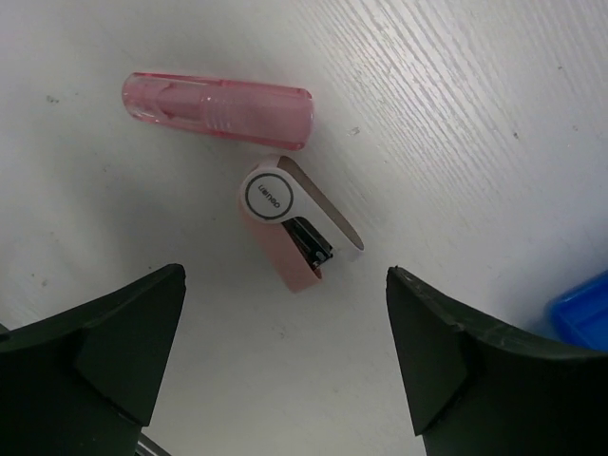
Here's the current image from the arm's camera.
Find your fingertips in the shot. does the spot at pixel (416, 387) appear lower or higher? Lower
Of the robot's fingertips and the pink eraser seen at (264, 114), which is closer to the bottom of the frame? The robot's fingertips
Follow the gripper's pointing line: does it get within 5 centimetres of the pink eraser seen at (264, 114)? Yep
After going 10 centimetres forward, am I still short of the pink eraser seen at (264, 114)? Nope
